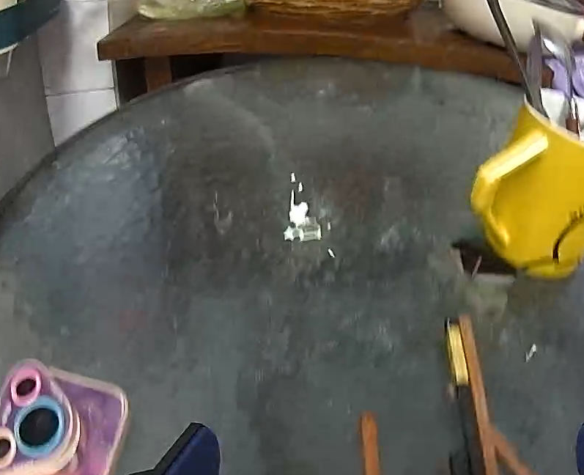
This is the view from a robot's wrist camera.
Question: What's the camera depth reading for the yellow mug?
Answer: 234 mm.

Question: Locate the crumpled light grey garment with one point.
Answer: Crumpled light grey garment not visible.

Question: what is distance between the spot at pixel x=527, y=398 and the spot at pixel x=412, y=316
Answer: 80 mm.

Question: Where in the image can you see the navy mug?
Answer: Not in the image.

